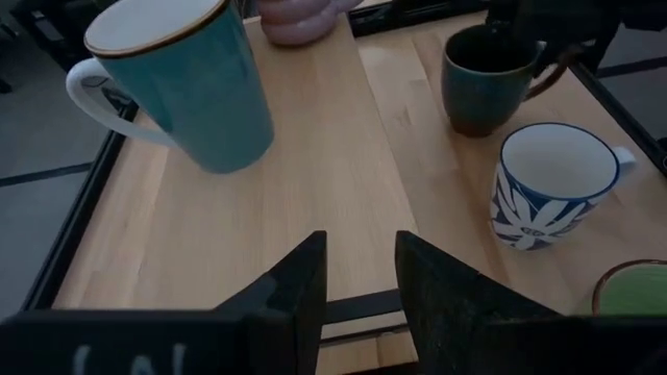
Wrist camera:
**remaining gripper advance to the blue mug at <168, 46>?**
9.9cm

**How much should the hand move in the plane normal to the approach direction to point right at the blue mug at <168, 46>?**
10.1cm to the left / 6.7cm up

**how far is the hand from the white handle at <623, 155> at the finger tips**
29.1cm

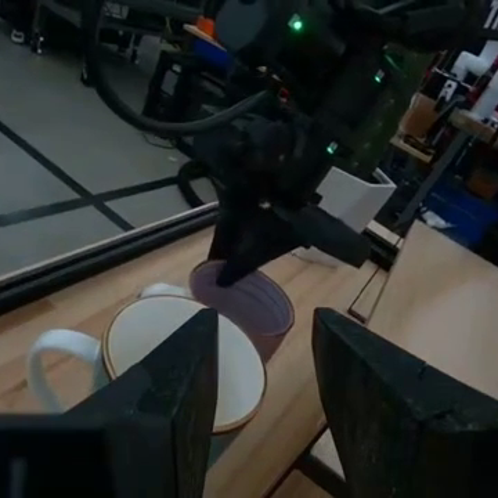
**remaining gripper advance to the white handle at <65, 340>?**
11.3cm

**How much should the hand move in the plane normal to the approach direction to point right at the white handle at <65, 340>?**
9.9cm to the left / 7.1cm down

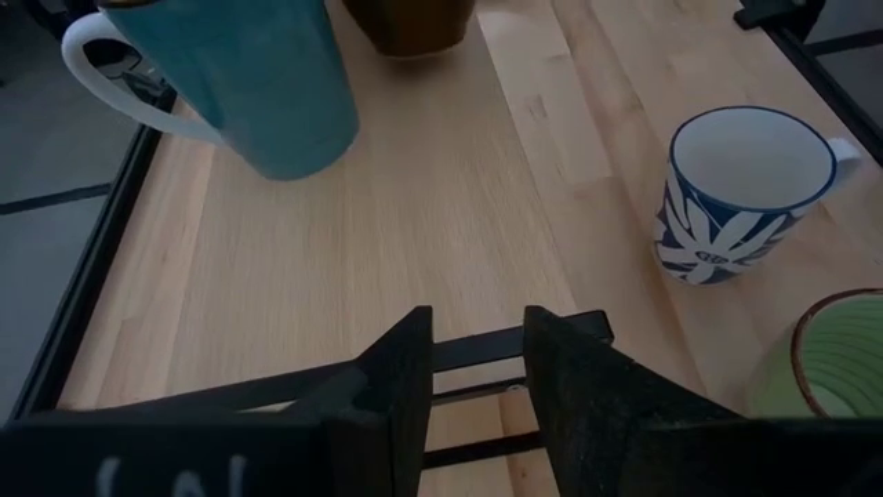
**remaining gripper advance to the blue mug at <243, 54>?**
11.4cm

**How much should the hand move in the plane normal to the approach direction to point right at the blue mug at <243, 54>?**
9.8cm to the left / 7.1cm up

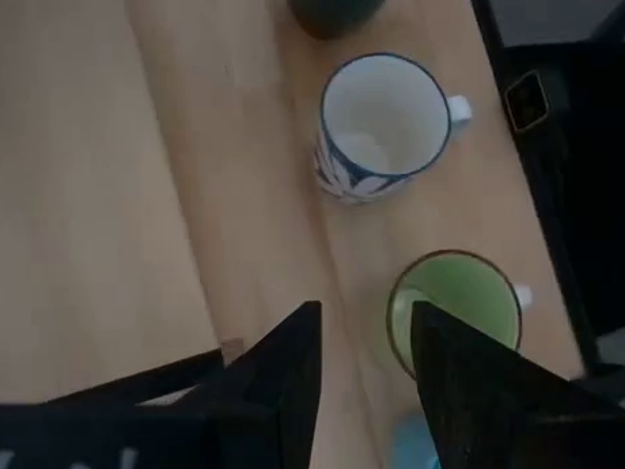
**remaining gripper advance to the patterned mug at <391, 117>?**
20.5cm

**How much should the hand move in the plane normal to the approach direction to point right at the patterned mug at <391, 117>?**
2.8cm to the right / 3.8cm up

